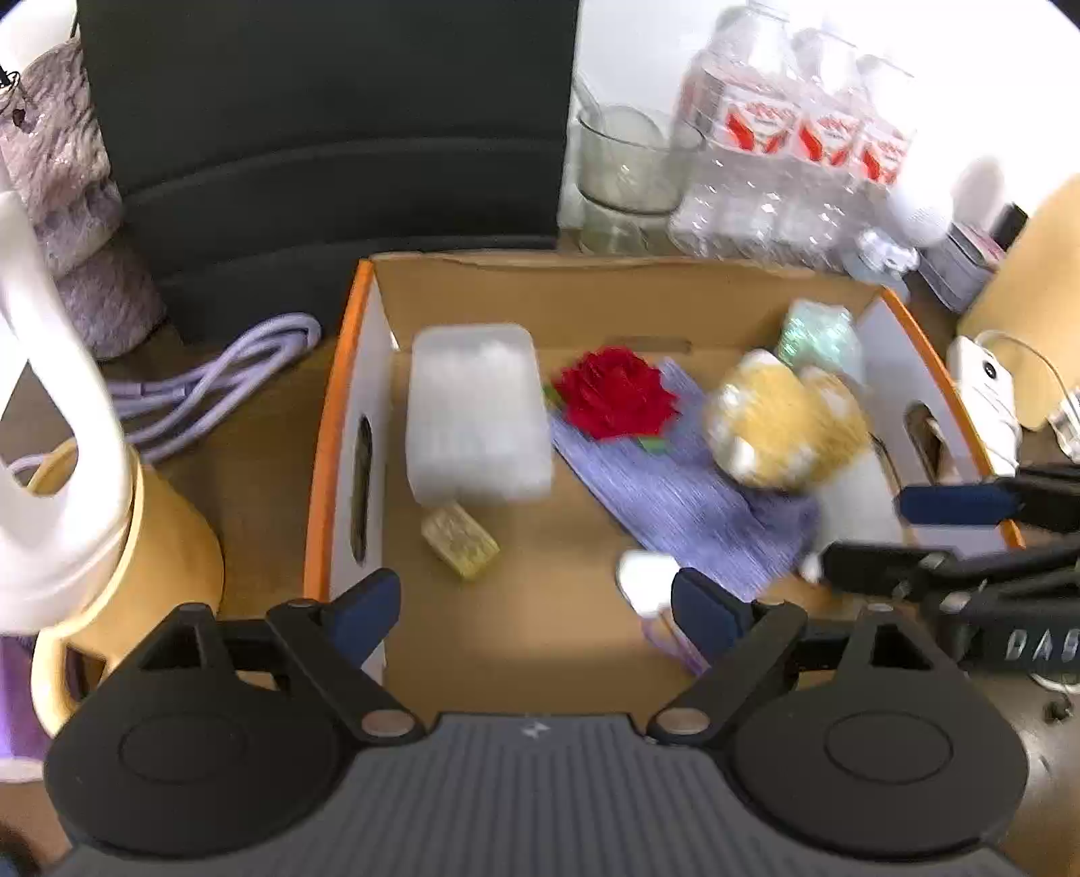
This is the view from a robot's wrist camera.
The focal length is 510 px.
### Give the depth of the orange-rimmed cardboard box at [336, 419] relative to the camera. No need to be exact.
0.18 metres

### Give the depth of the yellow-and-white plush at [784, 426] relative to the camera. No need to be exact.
0.20 metres

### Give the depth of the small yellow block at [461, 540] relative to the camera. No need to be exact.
0.22 metres

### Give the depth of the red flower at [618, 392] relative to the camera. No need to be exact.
0.24 metres

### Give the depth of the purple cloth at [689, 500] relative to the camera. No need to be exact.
0.23 metres

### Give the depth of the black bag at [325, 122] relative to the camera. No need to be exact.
0.19 metres

